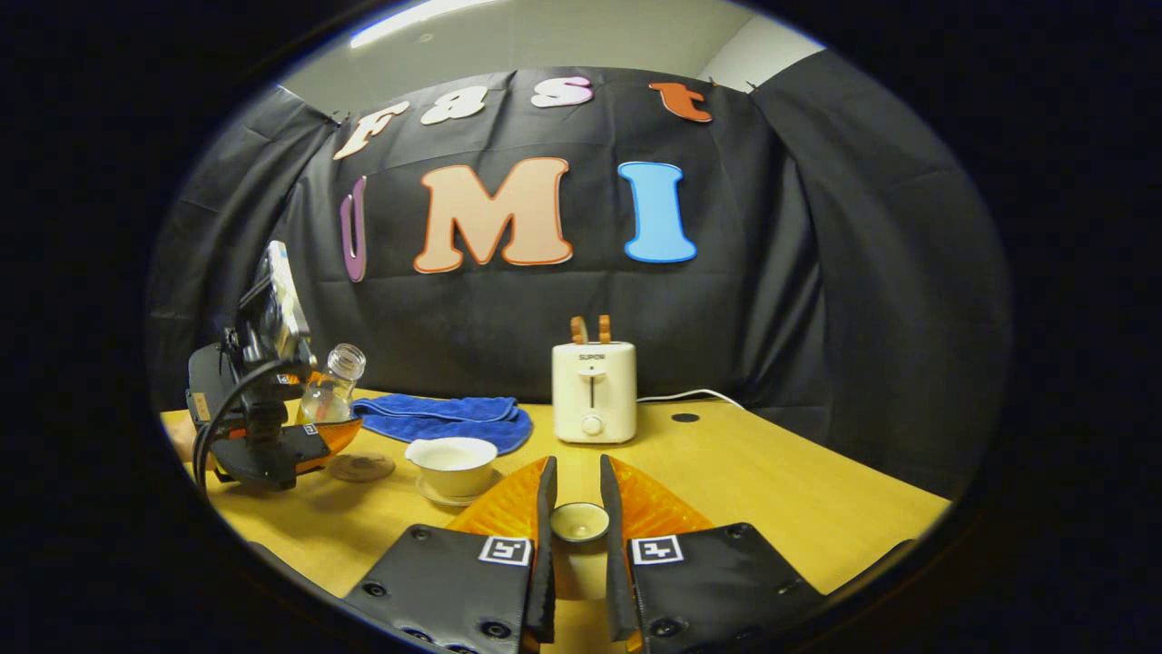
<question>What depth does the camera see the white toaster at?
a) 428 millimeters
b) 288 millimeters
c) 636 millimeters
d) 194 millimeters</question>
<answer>a</answer>
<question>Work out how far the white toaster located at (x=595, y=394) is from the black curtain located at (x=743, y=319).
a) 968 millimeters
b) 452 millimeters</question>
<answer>b</answer>
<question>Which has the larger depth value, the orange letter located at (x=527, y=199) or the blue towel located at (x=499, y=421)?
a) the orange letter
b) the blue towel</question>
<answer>a</answer>
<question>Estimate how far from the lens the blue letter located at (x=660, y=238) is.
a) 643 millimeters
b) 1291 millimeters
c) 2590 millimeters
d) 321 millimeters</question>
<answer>a</answer>
